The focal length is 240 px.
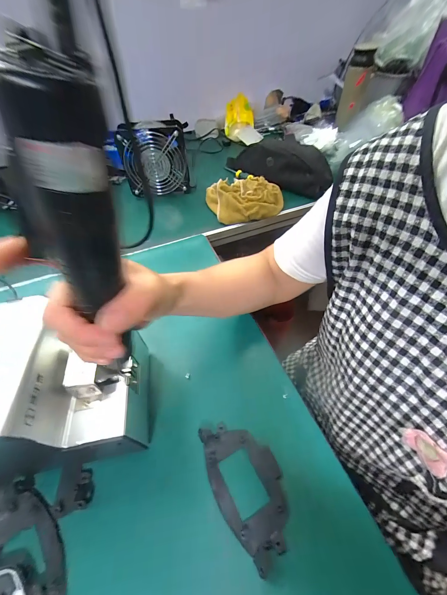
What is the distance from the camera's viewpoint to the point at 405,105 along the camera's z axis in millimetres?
694

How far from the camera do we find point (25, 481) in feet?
0.831

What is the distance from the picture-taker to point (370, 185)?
215 mm

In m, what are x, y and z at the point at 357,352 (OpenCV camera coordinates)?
(0.141, 0.058, 0.255)

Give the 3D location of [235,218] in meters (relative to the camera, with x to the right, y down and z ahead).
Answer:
(0.026, -0.172, 0.531)

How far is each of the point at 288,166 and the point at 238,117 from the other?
321mm

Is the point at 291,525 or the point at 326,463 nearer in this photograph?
the point at 291,525

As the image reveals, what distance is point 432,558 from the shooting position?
0.952ft

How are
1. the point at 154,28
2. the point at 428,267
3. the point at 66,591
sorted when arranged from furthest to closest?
1. the point at 154,28
2. the point at 66,591
3. the point at 428,267

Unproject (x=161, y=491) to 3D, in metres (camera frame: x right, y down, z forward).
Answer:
(-0.065, 0.203, 0.254)

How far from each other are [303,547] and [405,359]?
7.59 inches

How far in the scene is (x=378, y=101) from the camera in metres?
0.742

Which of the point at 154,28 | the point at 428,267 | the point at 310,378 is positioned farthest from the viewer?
the point at 154,28

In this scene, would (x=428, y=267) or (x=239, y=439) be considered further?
(x=239, y=439)

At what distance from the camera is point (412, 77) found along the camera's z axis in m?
0.743

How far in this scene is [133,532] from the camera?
0.235 m

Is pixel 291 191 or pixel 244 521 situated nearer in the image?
pixel 244 521

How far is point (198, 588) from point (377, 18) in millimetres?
1343

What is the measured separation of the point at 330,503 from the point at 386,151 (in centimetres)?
33.0

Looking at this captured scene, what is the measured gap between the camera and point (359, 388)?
263mm

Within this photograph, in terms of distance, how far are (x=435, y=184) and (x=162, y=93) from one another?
3.456 ft

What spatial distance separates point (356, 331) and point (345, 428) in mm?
136

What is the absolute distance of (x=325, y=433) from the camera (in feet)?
1.174
